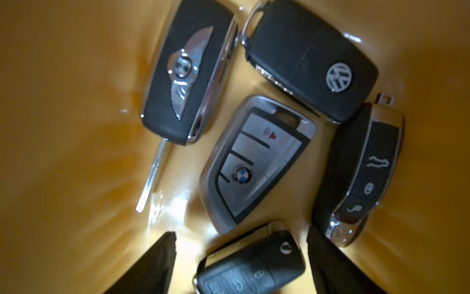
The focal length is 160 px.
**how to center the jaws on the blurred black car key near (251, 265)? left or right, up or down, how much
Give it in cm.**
right by 0.7 cm and down by 1.0 cm

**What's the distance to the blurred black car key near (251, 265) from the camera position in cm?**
around 9.2 cm

